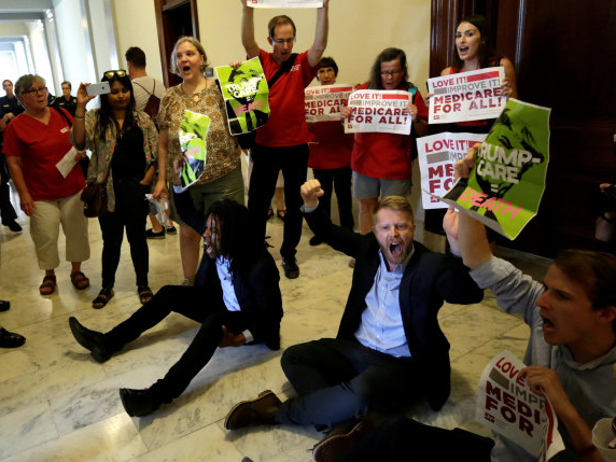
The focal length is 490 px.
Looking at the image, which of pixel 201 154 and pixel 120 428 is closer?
pixel 120 428

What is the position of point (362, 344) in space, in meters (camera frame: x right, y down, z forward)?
(0.22, 0.45, 1.96)

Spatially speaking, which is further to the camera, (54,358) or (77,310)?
(77,310)

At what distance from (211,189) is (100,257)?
1.70 m

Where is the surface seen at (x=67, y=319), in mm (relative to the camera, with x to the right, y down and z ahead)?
(-1445, 529, 2890)

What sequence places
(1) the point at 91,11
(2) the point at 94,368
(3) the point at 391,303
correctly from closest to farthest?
1. (3) the point at 391,303
2. (2) the point at 94,368
3. (1) the point at 91,11

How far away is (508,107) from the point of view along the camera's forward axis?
3.92 ft

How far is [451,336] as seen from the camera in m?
2.49

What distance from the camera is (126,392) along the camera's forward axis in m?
1.89

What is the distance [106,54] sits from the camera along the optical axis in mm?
8722

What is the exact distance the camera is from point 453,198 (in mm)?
1245

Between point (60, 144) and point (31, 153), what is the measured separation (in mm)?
171

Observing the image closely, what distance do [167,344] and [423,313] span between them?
142 centimetres

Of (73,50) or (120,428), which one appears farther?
(73,50)

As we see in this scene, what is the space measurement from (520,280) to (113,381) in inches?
70.7

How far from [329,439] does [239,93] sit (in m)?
1.89

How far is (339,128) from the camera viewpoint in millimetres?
3601

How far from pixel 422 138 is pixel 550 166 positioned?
0.96 metres

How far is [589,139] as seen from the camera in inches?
108

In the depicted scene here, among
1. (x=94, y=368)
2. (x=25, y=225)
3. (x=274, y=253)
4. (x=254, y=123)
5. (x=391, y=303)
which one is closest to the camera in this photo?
(x=391, y=303)

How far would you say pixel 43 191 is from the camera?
2999 millimetres

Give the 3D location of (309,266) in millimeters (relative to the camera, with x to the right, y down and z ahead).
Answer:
(10, 255, 3517)

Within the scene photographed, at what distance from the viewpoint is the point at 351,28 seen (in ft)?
12.6
